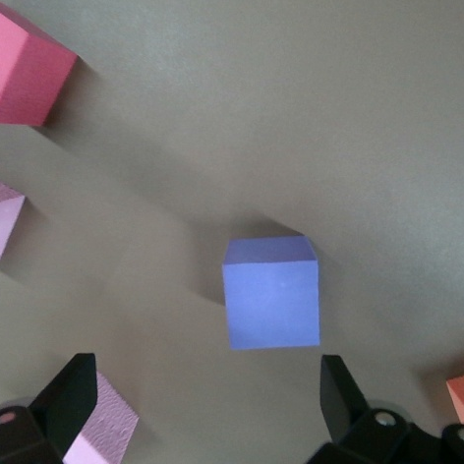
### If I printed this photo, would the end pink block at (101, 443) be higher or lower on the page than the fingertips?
lower

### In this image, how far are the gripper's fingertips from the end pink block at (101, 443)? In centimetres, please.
18.7 cm

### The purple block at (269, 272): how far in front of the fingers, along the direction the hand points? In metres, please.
0.079 m

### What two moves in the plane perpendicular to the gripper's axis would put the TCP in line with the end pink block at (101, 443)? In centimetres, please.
left: 9.1 cm; down: 11.2 cm

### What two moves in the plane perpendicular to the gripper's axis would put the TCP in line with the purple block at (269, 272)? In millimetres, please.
right: 34 mm; up: 30 mm

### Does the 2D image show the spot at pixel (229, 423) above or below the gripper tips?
below

